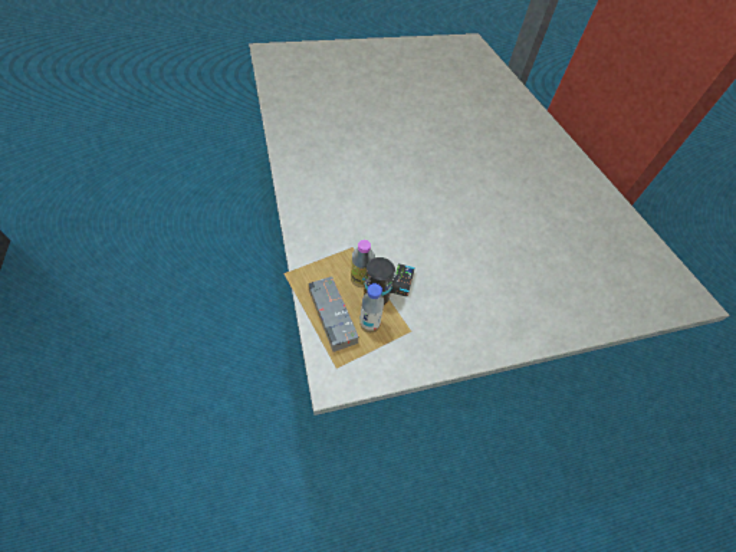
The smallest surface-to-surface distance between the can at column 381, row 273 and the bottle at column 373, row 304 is 2.3 centimeters.
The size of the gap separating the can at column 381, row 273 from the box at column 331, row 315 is 5.8 centimeters.
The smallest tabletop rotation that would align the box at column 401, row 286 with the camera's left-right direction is 75 deg.
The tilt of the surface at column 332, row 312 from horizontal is 0 deg.
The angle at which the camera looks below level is 54 deg.
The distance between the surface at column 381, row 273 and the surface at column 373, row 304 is 8.0 centimeters.
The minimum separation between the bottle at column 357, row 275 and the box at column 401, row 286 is 5.4 centimeters.
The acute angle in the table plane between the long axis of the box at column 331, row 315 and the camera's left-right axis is 67 deg.
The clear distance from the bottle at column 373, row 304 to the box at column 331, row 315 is 2.1 centimeters.
